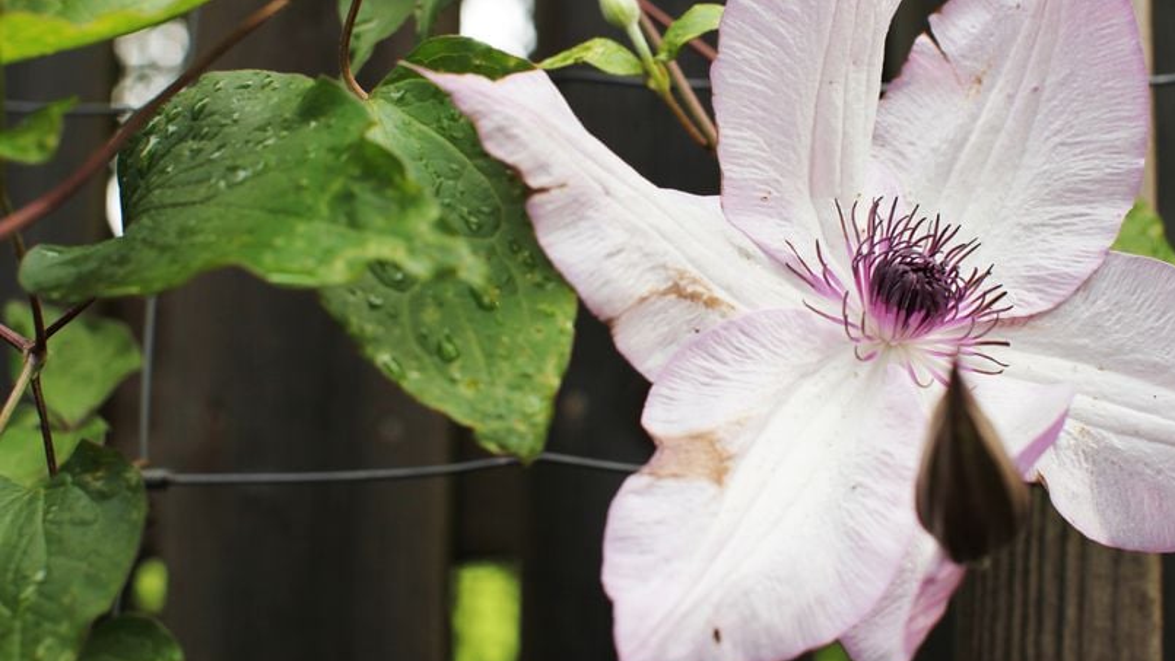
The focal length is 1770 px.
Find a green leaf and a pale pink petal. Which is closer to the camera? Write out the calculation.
Green leaf: pixel (257, 199), depth ≈ 24.8 cm
Pale pink petal: pixel (1026, 111), depth ≈ 28.4 cm
Compare the depths: 24.8 < 28.4
Closer: green leaf
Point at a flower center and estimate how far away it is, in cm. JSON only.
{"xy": [911, 292], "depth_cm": 27.3}
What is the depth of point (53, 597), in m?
0.268
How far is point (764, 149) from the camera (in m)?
0.273
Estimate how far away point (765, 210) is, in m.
0.274
